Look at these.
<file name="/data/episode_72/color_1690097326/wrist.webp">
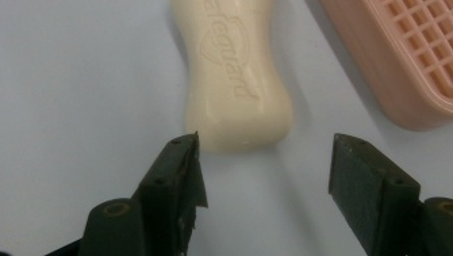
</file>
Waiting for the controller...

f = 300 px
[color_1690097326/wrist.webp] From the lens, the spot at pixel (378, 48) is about 13.2 cm away.
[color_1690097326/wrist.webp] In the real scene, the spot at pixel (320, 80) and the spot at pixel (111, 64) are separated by 11.5 cm, point to point.
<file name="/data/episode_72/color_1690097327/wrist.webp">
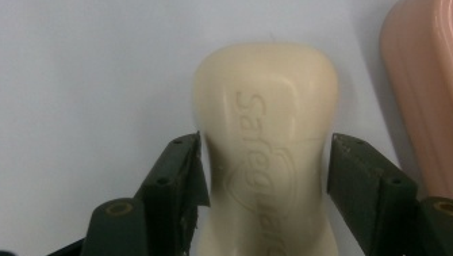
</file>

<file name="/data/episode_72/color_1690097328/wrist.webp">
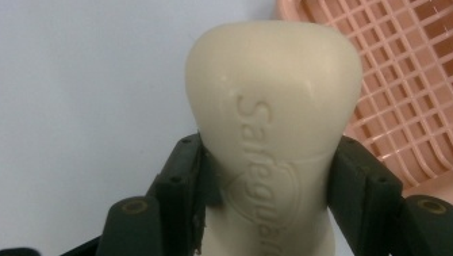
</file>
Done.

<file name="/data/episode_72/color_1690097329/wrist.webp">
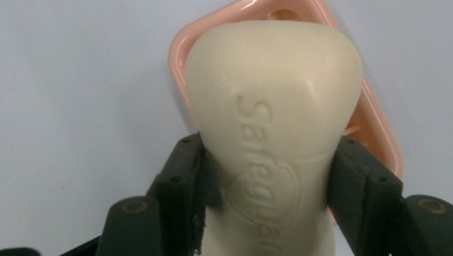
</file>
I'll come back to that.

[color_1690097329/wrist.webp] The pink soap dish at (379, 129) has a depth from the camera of 13.8 cm.
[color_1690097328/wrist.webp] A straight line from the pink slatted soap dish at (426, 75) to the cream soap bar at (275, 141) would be 10.8 cm long.
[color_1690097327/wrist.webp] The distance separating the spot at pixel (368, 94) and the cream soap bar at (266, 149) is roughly 6.0 cm.
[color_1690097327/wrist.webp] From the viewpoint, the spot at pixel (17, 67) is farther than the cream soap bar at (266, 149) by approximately 4.7 cm.
